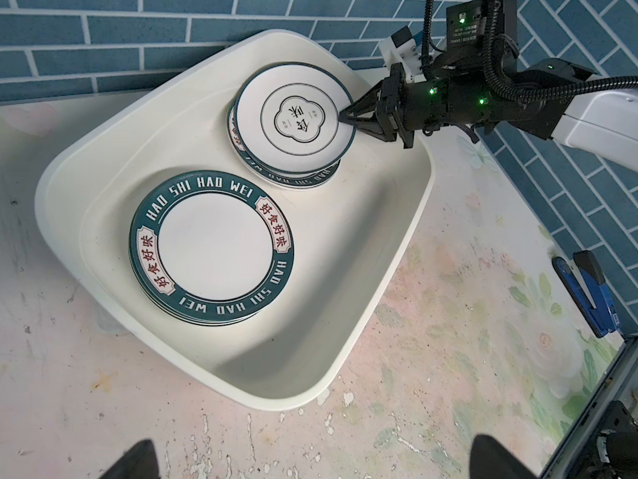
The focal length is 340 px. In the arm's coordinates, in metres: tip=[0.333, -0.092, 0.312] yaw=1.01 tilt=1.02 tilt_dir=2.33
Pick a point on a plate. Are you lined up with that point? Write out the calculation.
Plate: at (210, 231)
Going straight down, the gripper lands at: (195, 459)
Gap right in the image ~ -0.019 m, ignoring height (the point only appears right of the landing spot because of the viewpoint)
Gap up in the image ~ 0.221 m
Image right, in the arm's axes = (cos(yaw), sin(yaw)) = (cos(1.01), sin(1.01)) = (0.532, 0.847)
Image up, in the arm's axes = (-sin(yaw), cos(yaw)) = (-0.847, 0.532)
Move = gap right * image right + gap up * image up = -0.019 * (0.532, 0.847) + 0.221 * (-0.847, 0.532) = (-0.197, 0.101) m
Target = tip + move = (0.333, -0.092) + (-0.197, 0.101) = (0.136, 0.009) m
Length of the move = sqrt((-0.197)**2 + 0.101**2) = 0.221 m
Lined up (within 0.02 m)? 0.221 >= 0.02, so no
